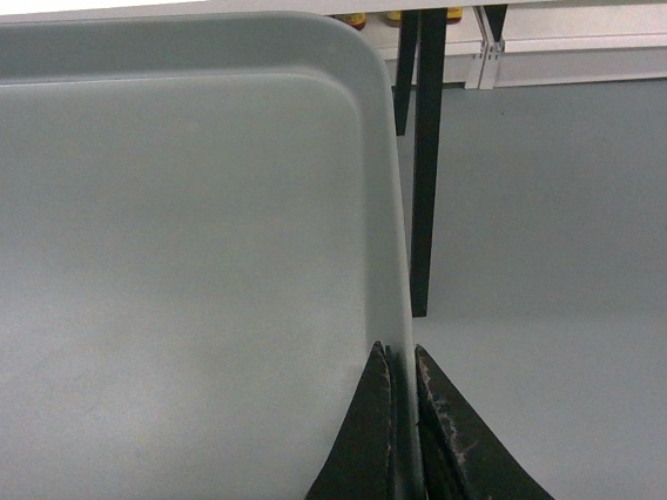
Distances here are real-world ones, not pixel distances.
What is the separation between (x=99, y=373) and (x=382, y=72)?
0.350 feet

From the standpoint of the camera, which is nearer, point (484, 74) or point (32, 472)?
point (32, 472)

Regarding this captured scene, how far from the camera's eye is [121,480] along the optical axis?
96 millimetres

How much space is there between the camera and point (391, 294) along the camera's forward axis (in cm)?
10.0

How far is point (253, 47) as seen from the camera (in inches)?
5.96

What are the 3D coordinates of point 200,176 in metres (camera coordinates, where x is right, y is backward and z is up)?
(-0.038, -0.136, 0.021)

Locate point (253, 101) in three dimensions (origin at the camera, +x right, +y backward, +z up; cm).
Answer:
(-2.5, -15.0, 4.7)

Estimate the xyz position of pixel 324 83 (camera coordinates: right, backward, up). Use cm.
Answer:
(-0.3, -15.0, 5.3)

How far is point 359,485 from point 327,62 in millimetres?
125

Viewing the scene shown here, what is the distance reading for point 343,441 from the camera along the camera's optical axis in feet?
0.23

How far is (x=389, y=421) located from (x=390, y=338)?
0.02 meters

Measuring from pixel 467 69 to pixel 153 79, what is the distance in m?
1.38

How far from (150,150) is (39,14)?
375 millimetres

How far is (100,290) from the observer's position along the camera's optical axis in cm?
11.8

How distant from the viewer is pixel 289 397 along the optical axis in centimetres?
10.2

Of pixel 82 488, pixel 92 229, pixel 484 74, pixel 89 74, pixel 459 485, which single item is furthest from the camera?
pixel 484 74

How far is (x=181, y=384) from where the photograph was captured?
105 millimetres

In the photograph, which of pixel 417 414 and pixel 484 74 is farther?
pixel 484 74

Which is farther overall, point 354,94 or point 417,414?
point 354,94

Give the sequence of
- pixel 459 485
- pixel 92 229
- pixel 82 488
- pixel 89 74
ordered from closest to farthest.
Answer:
pixel 459 485, pixel 82 488, pixel 92 229, pixel 89 74

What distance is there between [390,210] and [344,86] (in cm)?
5.8

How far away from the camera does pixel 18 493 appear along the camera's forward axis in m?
0.10

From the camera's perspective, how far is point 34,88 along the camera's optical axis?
160mm
